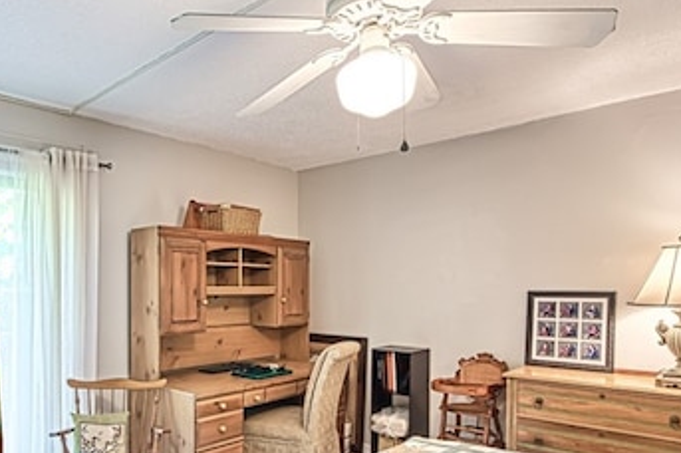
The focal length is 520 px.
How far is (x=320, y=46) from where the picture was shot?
2457 millimetres

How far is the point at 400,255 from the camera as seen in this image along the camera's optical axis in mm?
4269

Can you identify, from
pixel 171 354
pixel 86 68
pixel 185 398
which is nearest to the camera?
pixel 86 68

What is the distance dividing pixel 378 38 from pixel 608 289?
2.49 m

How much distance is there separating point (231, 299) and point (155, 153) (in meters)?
1.29

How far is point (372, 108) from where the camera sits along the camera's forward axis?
175 cm

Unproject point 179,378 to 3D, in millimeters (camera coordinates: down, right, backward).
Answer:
(1078, -1142, -3424)

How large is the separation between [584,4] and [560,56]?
501 millimetres

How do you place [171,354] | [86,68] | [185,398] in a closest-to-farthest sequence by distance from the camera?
[86,68] < [185,398] < [171,354]

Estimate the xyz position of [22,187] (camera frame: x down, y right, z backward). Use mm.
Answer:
(-229, -1808, -2698)

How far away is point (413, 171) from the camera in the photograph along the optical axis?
14.0 ft

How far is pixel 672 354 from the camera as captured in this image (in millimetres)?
3218

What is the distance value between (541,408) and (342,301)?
185cm

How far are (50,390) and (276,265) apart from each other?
78.9 inches

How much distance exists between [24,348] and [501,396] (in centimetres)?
305

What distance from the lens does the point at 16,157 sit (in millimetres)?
2696

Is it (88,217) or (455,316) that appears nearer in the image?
(88,217)

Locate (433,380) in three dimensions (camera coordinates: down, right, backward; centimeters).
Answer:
(113, 63, -386)

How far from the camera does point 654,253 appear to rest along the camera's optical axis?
3396 mm

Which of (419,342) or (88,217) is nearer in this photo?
(88,217)

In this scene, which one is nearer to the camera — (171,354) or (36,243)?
(36,243)

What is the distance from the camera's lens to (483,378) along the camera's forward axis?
368cm

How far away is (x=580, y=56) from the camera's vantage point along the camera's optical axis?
2.83 m
